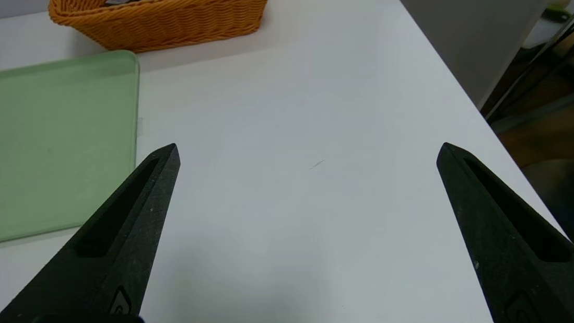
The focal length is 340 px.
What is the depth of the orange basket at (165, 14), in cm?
41.8
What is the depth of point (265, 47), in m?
0.48
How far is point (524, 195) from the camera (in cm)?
33.0
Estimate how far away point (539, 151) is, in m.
1.30
